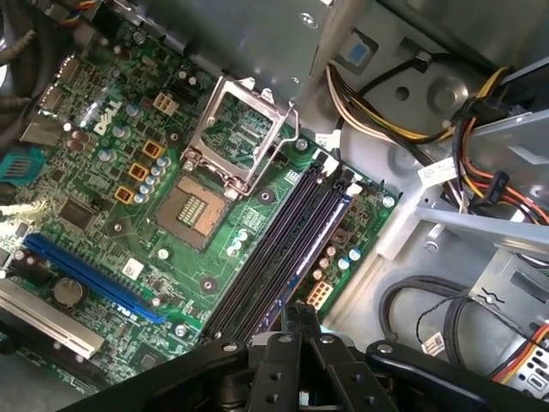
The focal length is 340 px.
<question>How broad is the open processor socket?</question>
<answer>3.9 centimeters</answer>
<question>What is the distance between the camera and the open processor socket?</question>
<answer>23.7 centimeters</answer>
<question>What's the z-distance of the ram from the camera?</question>
<answer>21.0 centimeters</answer>
